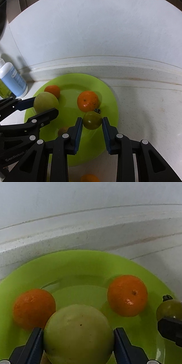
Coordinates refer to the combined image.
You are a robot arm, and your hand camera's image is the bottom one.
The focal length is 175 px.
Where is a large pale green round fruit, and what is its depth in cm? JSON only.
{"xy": [79, 340], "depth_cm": 9.6}
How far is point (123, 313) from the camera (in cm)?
16.7
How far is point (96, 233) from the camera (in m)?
0.222
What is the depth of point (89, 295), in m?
0.196
